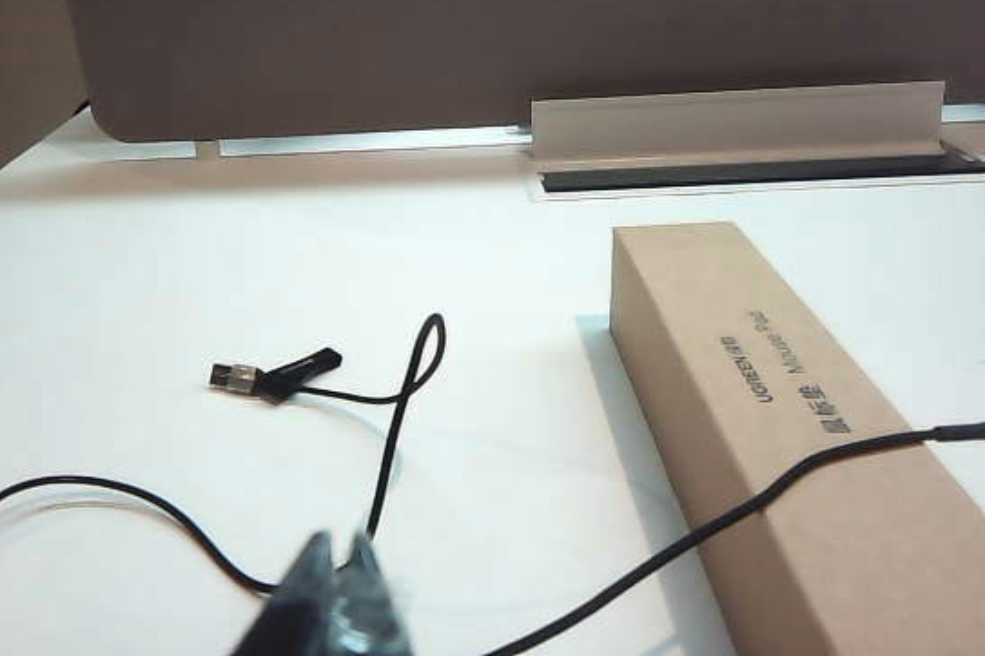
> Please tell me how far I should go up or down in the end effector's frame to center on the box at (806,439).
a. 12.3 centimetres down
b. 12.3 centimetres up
a. 12.3 centimetres down
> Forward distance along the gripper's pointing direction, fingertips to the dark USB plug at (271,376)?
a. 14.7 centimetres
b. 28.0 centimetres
b. 28.0 centimetres
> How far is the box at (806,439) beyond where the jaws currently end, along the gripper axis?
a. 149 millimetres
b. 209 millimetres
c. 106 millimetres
a. 149 millimetres
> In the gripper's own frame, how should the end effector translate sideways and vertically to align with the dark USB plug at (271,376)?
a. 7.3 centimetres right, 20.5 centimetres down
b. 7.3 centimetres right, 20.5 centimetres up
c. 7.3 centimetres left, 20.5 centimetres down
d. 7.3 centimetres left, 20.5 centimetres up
c. 7.3 centimetres left, 20.5 centimetres down
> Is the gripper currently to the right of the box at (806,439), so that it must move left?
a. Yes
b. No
b. No
